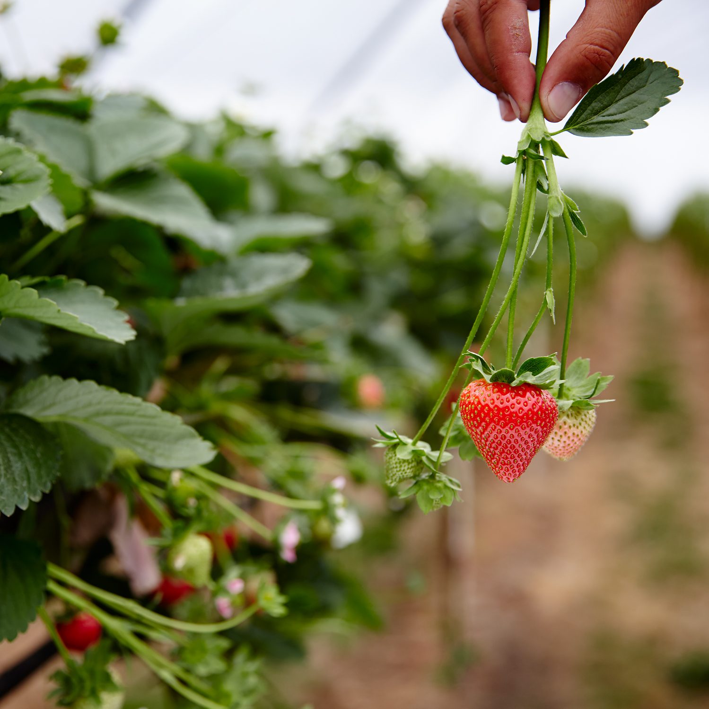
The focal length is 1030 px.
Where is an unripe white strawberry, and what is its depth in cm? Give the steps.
Pixel: (570, 433)
Endpoints: (552, 455), (589, 409)
Size in the image = √((589 - 552)² + (455 - 409)²) = 59 px
Actual size ≈ 2.1 cm
Depth = focal length × actual size / size in the image = 1030 × 2.1 / 59 = 36.7 cm
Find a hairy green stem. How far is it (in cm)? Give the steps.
Pixel: (484, 304)
Endpoints: (415, 442), (522, 159)
Size in the image = √((522 - 415)² + (442 - 159)²) = 303 px
Actual size ≈ 9.4 cm
Depth = focal length × actual size / size in the image = 1030 × 9.4 / 303 = 32.0 cm
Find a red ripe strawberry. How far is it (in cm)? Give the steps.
Pixel: (508, 423)
Endpoints: (482, 379), (529, 463)
Size in the image = √((529 - 482)² + (463 - 379)²) = 96 px
Actual size ≈ 3.3 cm
Depth = focal length × actual size / size in the image = 1030 × 3.3 / 96 = 35.4 cm
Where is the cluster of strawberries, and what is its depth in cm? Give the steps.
Pixel: (508, 420)
Endpoints: (387, 472), (610, 378)
Size in the image = √((610 - 387)² + (472 - 378)²) = 242 px
Actual size ≈ 8.4 cm
Depth = focal length × actual size / size in the image = 1030 × 8.4 / 242 = 35.8 cm
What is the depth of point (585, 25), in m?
0.343
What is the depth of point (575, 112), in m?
0.347
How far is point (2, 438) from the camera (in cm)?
39.6
